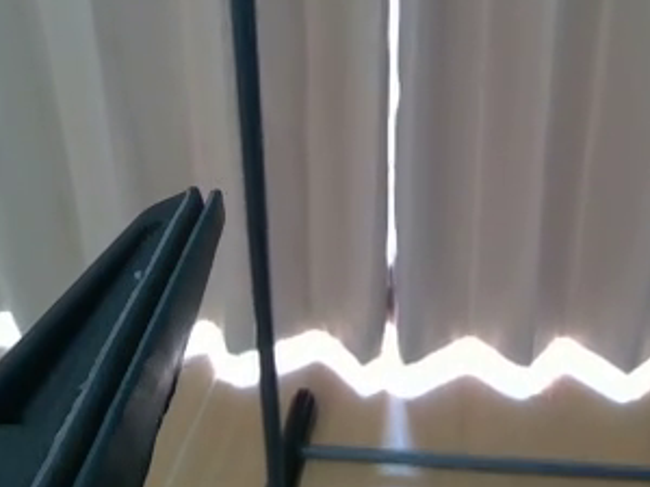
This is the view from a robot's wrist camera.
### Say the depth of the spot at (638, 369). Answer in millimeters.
1104 mm

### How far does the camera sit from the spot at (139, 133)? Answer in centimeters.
107.4 cm

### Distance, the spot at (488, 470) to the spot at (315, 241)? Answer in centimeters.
43.7 cm

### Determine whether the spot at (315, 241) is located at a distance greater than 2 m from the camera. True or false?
false

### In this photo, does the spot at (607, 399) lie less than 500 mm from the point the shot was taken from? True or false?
false

